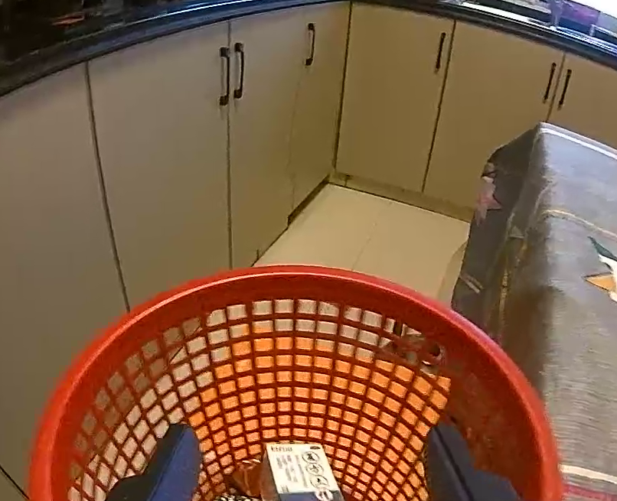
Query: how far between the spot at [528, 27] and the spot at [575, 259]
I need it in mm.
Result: 1333 mm
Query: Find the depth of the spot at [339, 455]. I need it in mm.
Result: 272 mm
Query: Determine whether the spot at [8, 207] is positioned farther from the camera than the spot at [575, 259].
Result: Yes
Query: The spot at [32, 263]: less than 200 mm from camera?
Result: No
